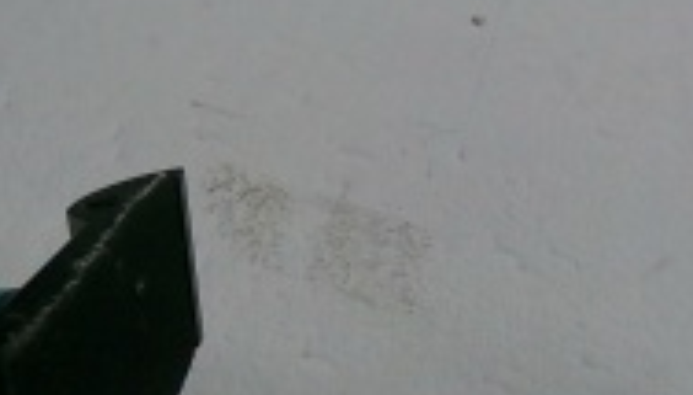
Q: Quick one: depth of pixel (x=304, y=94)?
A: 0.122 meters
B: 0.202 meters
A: B: 0.202 meters
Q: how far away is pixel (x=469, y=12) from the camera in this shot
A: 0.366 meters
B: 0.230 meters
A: B: 0.230 meters
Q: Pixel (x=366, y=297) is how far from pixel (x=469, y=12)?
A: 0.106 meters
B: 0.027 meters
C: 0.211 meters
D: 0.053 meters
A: A: 0.106 meters
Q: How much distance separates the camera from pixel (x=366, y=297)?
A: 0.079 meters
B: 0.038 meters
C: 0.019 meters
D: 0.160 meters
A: D: 0.160 meters
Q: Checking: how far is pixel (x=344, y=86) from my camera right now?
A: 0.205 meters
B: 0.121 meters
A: A: 0.205 meters
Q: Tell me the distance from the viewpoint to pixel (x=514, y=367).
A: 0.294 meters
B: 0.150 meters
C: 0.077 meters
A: B: 0.150 meters
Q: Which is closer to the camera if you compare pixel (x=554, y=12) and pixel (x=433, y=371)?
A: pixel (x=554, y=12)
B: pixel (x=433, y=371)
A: B: pixel (x=433, y=371)
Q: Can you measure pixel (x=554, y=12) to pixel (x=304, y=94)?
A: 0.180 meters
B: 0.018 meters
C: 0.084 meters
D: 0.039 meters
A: C: 0.084 meters
